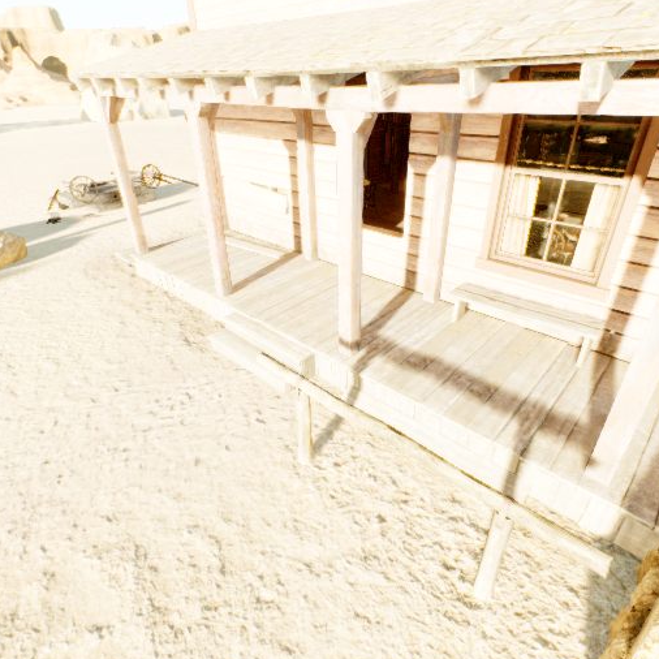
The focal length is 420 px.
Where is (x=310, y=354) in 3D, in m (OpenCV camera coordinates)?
(-0.23, 0.30, 5.03)

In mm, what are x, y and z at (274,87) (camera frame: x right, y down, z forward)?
(-526, -2298, 3908)

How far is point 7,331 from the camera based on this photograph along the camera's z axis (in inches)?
250

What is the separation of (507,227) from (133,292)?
20.2 feet

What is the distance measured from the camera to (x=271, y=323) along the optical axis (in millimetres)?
5519

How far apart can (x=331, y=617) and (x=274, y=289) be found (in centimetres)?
441

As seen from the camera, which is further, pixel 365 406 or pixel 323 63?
pixel 365 406

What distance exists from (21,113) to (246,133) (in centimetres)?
6082

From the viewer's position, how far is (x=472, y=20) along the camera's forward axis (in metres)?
3.12

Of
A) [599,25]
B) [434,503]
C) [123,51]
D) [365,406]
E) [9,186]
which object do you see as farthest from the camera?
[123,51]

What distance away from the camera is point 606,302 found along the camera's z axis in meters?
4.53

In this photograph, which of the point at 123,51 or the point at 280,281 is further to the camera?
the point at 123,51

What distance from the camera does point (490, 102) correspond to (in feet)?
8.85

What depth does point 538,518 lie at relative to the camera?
2.42 meters

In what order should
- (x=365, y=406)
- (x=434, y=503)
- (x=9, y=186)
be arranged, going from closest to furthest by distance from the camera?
(x=434, y=503)
(x=365, y=406)
(x=9, y=186)

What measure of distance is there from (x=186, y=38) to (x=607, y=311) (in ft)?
23.6

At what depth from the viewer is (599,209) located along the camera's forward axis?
4.40 m

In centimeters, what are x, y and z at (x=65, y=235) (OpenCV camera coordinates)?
(-652, -234, 1025)

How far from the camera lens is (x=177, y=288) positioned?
23.3 ft

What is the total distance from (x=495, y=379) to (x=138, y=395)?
13.4 ft

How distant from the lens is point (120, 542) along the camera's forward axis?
344 centimetres

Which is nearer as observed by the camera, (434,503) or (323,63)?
(323,63)

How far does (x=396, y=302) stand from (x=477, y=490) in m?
3.60
